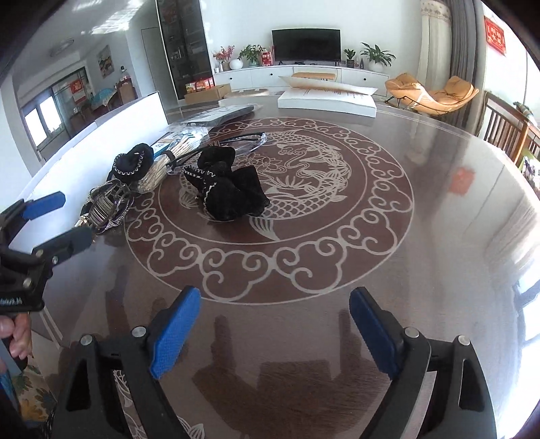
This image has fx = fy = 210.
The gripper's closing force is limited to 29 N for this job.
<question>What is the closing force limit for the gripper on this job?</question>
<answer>The gripper's closing force is limited to 29 N.</answer>
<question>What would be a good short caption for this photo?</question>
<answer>Blue-tipped gripper fingers reach over a shiny patterned table.</answer>
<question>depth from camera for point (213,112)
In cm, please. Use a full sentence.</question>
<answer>The camera sees point (213,112) at a depth of 32.3 centimeters.</answer>
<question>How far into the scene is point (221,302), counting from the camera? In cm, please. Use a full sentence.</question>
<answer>In camera coordinates, point (221,302) has a depth of 13.9 centimeters.</answer>
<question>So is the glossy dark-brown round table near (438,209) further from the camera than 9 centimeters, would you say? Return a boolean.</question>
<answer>true</answer>
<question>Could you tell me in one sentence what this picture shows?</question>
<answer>A gripper with blue-tipped fingers is held over a glossy brown table with a pale ornamental pattern, with a crumpled black item and other things on it, in a room with a screen, plants and an orange chair in the background.</answer>
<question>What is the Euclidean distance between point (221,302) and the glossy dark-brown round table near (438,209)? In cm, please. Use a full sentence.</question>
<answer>The Euclidean distance from point (221,302) to the glossy dark-brown round table near (438,209) measures 23.3 centimeters.</answer>
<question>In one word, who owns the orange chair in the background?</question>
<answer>Unknown</answer>
